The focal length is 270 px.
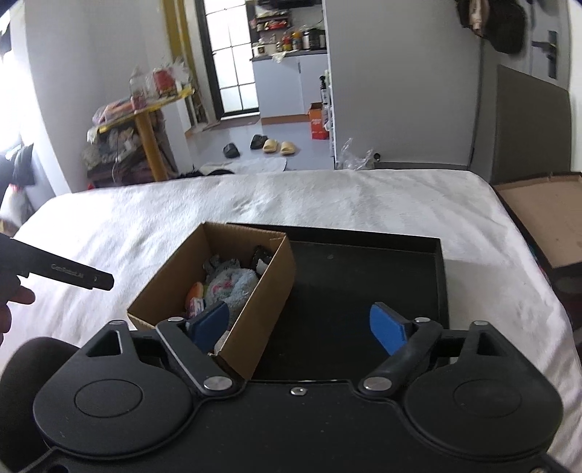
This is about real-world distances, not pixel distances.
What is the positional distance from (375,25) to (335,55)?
270 millimetres

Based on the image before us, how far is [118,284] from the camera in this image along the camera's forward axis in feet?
1.39

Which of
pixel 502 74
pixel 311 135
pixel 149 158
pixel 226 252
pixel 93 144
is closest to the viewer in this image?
pixel 226 252

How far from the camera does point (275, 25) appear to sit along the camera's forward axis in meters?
2.01

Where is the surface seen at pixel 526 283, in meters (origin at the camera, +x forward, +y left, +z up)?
(0.307, -0.354, -0.068)

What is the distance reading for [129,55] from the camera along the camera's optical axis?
1.06m

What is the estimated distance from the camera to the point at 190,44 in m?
2.22

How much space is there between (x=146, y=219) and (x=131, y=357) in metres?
0.63

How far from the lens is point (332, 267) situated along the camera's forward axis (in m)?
0.40

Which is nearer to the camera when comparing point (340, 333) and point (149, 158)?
point (340, 333)

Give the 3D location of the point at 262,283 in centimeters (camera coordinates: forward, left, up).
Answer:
(28.1, 3.8, -4.6)

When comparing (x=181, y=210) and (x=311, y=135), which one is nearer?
(x=181, y=210)

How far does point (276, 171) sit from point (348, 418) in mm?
1606

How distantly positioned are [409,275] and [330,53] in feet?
4.06

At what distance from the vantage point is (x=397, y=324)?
97 millimetres

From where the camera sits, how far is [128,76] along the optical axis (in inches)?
45.13

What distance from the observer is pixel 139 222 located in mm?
591

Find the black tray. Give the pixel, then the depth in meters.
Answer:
(364, 277), 0.377 meters
